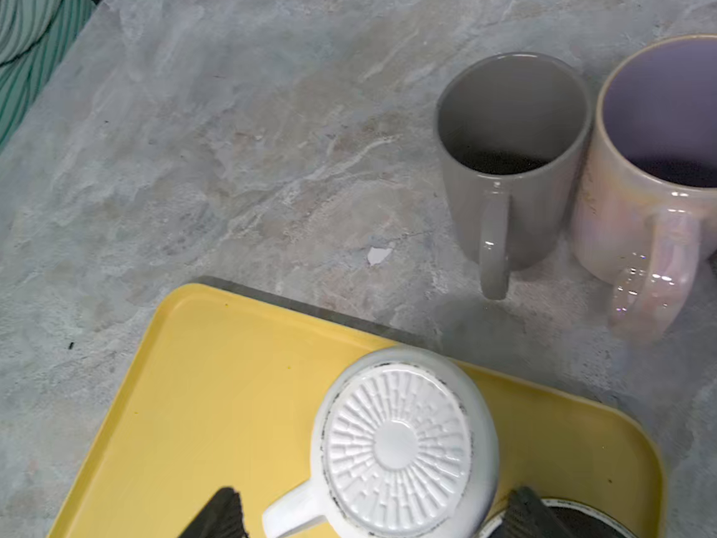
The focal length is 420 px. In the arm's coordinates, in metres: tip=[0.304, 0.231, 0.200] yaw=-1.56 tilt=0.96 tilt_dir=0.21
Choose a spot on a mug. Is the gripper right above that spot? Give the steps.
Mug: pixel (708, 120)
Where the gripper would land: (431, 501)
Offset right in the picture: about 0.166 m
Offset up in the picture: about 0.177 m
Picture right, in the arm's axes = (cos(yaw), sin(yaw)) = (cos(-1.56), sin(-1.56)) = (0.011, -1.000)
Picture up, in the arm's axes = (-sin(yaw), cos(yaw)) = (1.000, 0.011)
Move = offset right * picture right + offset up * picture up = 0.166 * (0.011, -1.000) + 0.177 * (1.000, 0.011) = (0.179, -0.164) m
New position = tip + move = (0.304, 0.231) + (0.179, -0.164) = (0.483, 0.067) m
Length of the move = sqrt(0.179^2 + (-0.164)^2) = 0.243 m
Lined up (within 0.02 m)? 0.243 >= 0.02, so no
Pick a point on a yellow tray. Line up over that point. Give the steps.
Yellow tray: pixel (234, 370)
Where the gripper would land: (431, 501)
Offset right in the picture: about -0.162 m
Offset up in the picture: about 0.085 m
Picture right, in the arm's axes = (cos(yaw), sin(yaw)) = (cos(-1.56), sin(-1.56)) = (0.011, -1.000)
Picture up, in the arm's axes = (-sin(yaw), cos(yaw)) = (1.000, 0.011)
Move = offset right * picture right + offset up * picture up = -0.162 * (0.011, -1.000) + 0.085 * (1.000, 0.011) = (0.083, 0.163) m
New position = tip + move = (0.304, 0.231) + (0.083, 0.163) = (0.387, 0.394) m
Length of the move = sqrt(0.083^2 + 0.163^2) = 0.183 m
Already lined up (within 0.02 m)? 0.183 >= 0.02, so no
